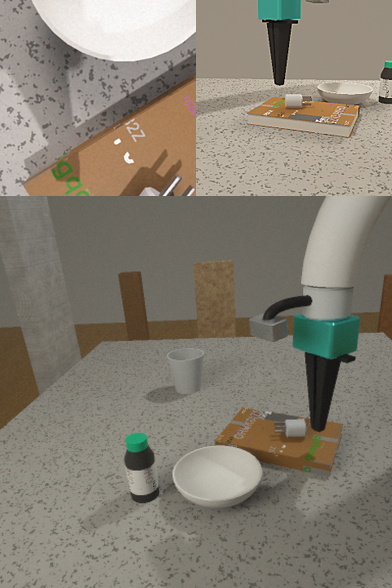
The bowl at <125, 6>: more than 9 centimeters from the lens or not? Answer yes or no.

Yes.

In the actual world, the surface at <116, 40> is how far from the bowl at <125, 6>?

About 2.8 centimeters.

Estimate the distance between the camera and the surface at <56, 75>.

About 22.0 centimeters.

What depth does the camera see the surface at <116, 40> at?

About 20.8 centimeters.

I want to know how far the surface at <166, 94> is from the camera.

About 20.9 centimeters.

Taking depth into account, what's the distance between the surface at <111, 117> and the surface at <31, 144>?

About 6.8 centimeters.

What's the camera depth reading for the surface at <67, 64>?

About 22.0 centimeters.

